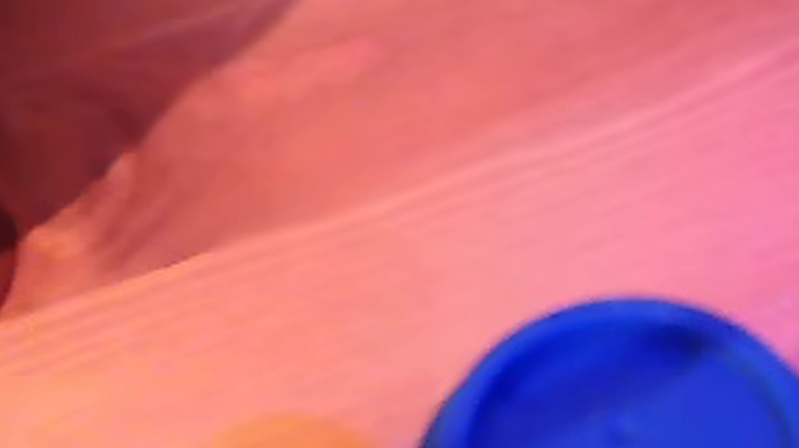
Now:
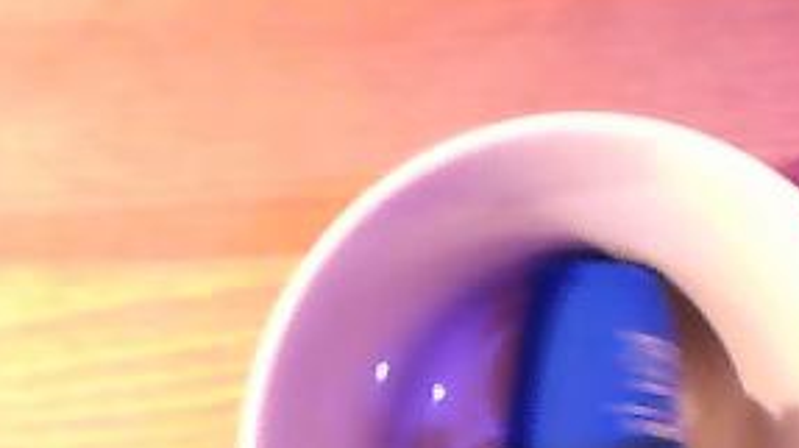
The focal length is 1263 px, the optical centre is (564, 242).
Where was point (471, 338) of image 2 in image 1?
out of view
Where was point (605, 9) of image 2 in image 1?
out of view
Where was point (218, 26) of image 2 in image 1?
out of view
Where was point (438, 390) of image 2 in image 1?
out of view
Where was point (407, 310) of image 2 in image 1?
out of view
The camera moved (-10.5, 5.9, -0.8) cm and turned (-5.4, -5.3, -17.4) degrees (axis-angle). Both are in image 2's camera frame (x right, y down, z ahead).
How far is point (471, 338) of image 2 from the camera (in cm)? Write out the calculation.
Same point in image 1: out of view, so can't triangulate
Depth by eye ~ 22.2 cm
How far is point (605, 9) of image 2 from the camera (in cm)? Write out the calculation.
Same point in image 1: out of view, so can't triangulate
Depth by eye ~ 24.6 cm
